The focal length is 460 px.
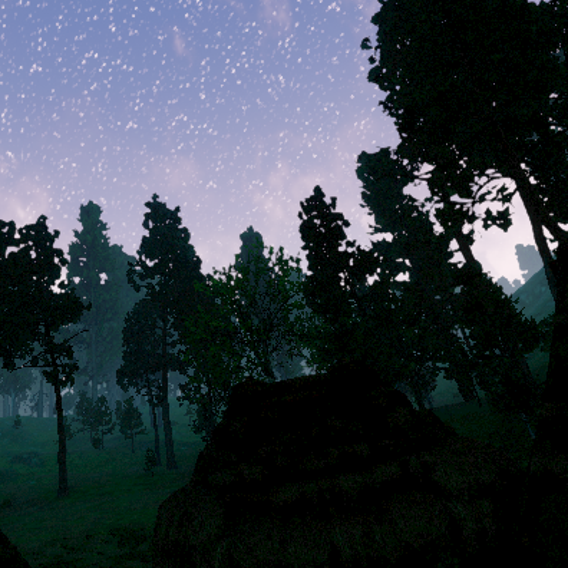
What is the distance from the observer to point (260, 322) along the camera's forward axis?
181 feet

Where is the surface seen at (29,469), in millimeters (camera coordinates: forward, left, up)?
(72477, 41252, -29862)

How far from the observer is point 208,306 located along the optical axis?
67768mm

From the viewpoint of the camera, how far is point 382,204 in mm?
74118

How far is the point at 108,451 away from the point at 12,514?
95.8ft

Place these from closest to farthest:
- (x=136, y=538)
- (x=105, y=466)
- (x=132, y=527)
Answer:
(x=136, y=538), (x=132, y=527), (x=105, y=466)

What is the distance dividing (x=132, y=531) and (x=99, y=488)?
1122 inches

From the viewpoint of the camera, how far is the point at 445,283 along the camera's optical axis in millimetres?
69441

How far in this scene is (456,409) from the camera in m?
55.3

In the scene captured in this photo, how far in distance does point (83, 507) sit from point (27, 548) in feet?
51.4

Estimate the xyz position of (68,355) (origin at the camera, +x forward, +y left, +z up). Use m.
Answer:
(55.75, 27.27, -8.90)

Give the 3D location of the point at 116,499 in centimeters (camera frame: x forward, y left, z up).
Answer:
(4782, 1739, -2200)

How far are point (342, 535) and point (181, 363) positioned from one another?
6320 cm

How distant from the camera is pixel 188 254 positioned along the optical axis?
7759 cm

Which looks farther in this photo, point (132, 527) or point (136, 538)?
point (132, 527)

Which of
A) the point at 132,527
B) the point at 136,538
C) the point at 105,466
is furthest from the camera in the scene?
the point at 105,466

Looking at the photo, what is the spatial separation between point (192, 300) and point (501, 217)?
1793 inches

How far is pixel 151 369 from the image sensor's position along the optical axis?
228 feet

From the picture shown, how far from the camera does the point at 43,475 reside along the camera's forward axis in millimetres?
69305

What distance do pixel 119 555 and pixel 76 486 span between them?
125 feet

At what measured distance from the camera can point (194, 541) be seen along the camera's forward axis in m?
8.47
